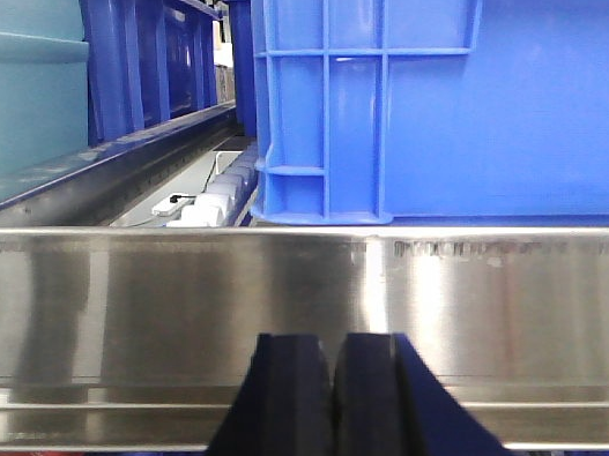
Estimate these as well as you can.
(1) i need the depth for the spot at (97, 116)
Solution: About 0.536 metres
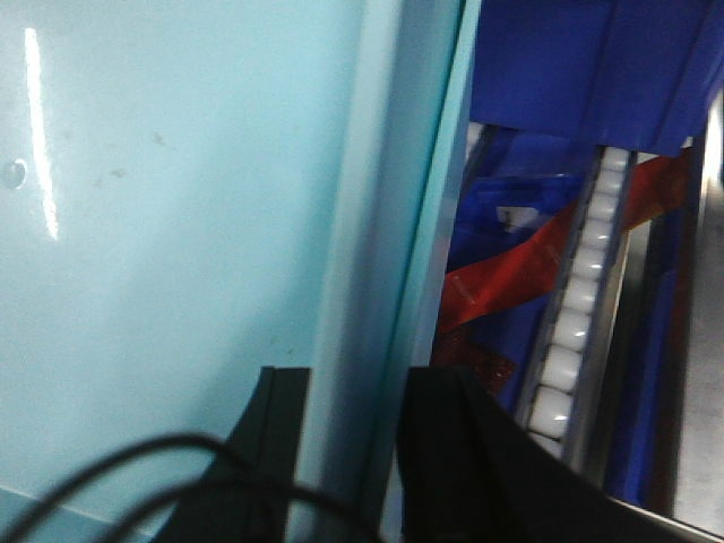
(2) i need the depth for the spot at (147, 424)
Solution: About 0.182 metres
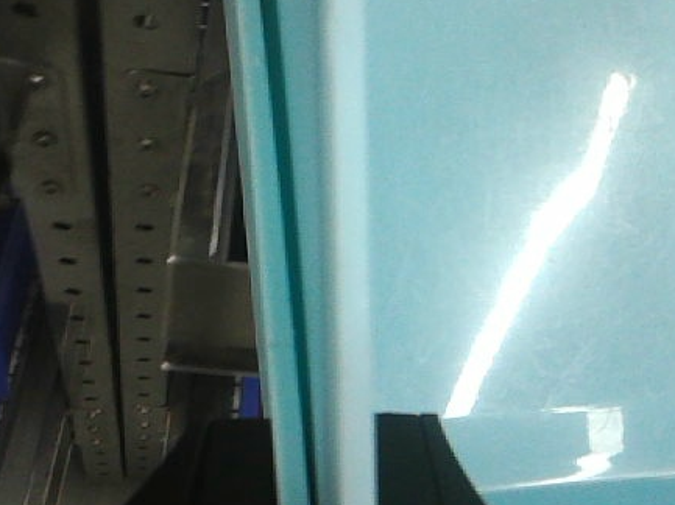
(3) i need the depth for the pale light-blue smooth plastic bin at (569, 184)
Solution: About 0.187 metres
